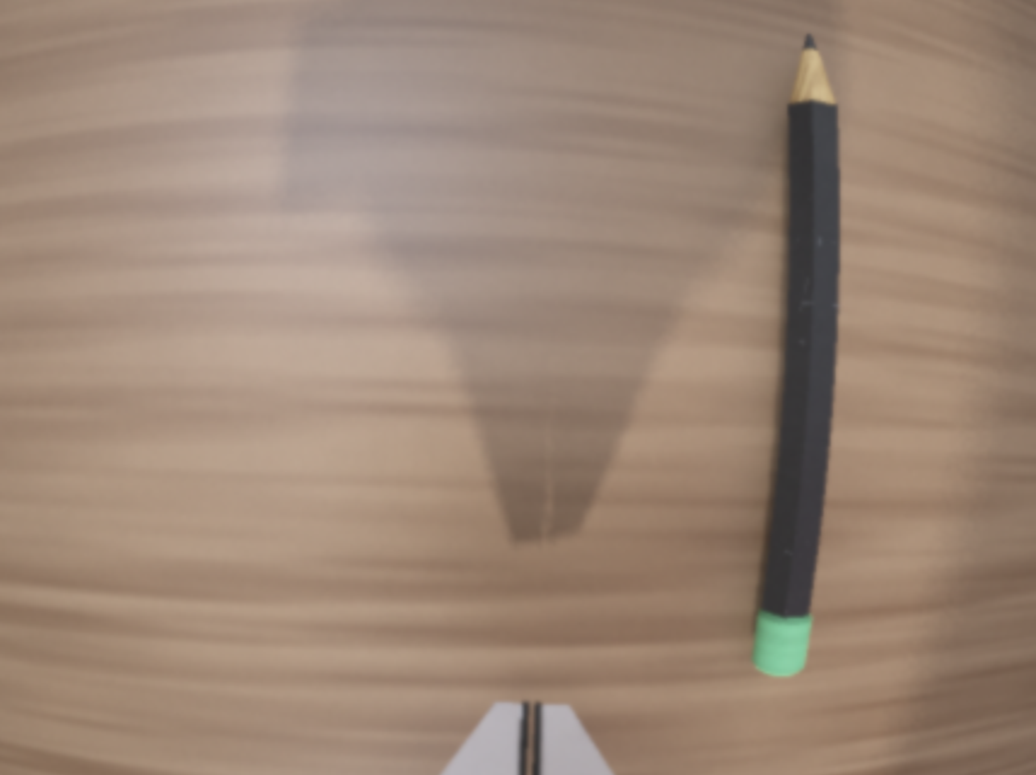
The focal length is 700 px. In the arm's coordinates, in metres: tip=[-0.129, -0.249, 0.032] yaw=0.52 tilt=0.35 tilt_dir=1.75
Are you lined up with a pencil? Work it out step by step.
Pencil: at (805, 370)
Spot straight below the gripper: (520, 672)
Gap right in the picture ~ 0.043 m
Gap up in the picture ~ 0.053 m
Picture right, in the arm's axes = (cos(yaw), sin(yaw)) = (cos(0.52), sin(0.52)) = (0.868, 0.497)
Picture up, in the arm's axes = (-sin(yaw), cos(yaw)) = (-0.497, 0.868)
Move = gap right * picture right + gap up * picture up = 0.043 * (0.868, 0.497) + 0.053 * (-0.497, 0.868) = (0.011, 0.067) m
Goal = tip + move = (-0.129, -0.249) + (0.011, 0.067) = (-0.118, -0.182) m
Length of the move = sqrt(0.011**2 + 0.067**2) = 0.068 m
Lined up (within 0.02 m)? 0.068 >= 0.02, so no
